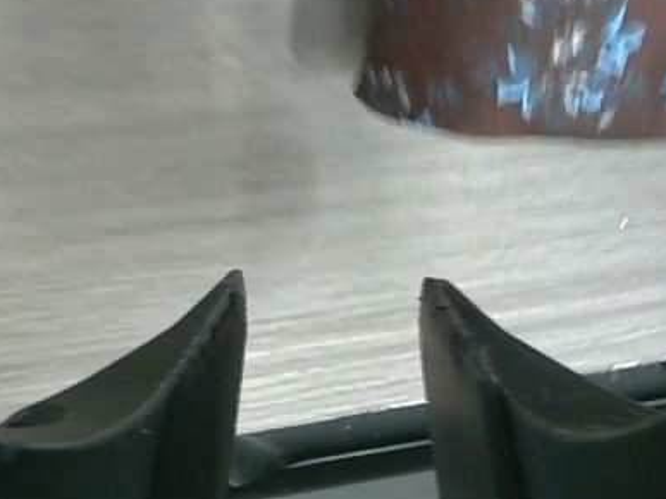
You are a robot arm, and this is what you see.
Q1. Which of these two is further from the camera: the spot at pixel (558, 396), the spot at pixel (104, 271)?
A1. The spot at pixel (104, 271)

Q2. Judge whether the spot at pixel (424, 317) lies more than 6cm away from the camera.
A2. Yep

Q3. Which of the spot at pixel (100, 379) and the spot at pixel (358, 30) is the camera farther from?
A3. The spot at pixel (358, 30)

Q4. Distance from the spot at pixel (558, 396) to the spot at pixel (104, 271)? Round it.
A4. 13cm

